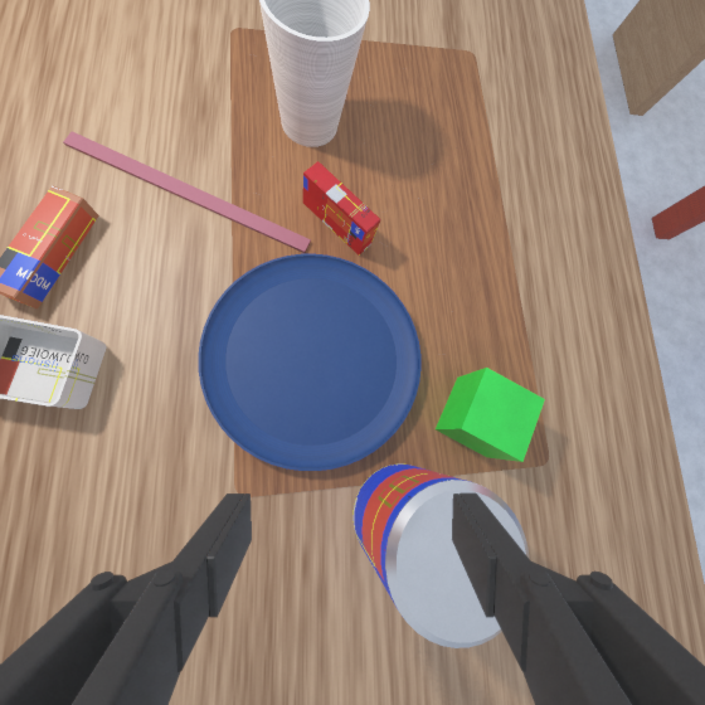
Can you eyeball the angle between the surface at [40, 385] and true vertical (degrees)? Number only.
90
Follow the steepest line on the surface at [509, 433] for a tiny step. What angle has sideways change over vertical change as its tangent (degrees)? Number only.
90
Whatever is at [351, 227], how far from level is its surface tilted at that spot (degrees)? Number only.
89
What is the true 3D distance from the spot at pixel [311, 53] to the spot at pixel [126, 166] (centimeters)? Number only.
18
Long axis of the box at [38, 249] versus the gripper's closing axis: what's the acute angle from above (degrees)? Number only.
69
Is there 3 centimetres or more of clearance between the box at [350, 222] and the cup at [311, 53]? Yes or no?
yes
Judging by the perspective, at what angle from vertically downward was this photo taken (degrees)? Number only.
15
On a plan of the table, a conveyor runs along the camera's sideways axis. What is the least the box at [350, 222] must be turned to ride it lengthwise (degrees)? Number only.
43
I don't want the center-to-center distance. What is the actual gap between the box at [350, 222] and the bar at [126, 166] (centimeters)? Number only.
2
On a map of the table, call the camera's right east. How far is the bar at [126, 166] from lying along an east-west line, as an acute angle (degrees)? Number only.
22
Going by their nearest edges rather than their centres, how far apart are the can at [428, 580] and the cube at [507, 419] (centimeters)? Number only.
3
